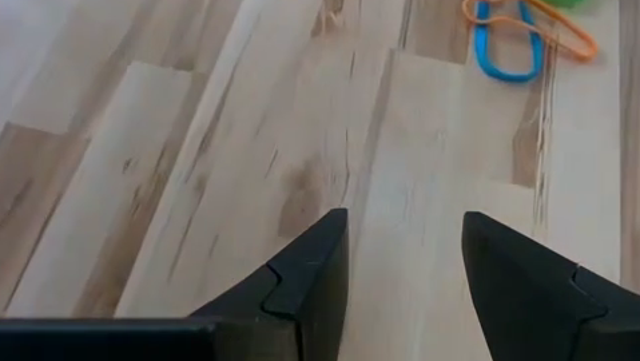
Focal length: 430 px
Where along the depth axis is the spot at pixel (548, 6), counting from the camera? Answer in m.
0.237 meters

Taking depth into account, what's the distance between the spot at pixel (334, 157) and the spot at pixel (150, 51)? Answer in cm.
11.7 centimeters

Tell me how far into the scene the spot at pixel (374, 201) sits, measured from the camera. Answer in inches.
8.2 inches

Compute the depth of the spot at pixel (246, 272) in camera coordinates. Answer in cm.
20.1 centimeters

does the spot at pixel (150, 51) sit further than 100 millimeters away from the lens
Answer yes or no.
yes

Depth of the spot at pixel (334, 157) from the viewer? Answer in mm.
217 millimeters

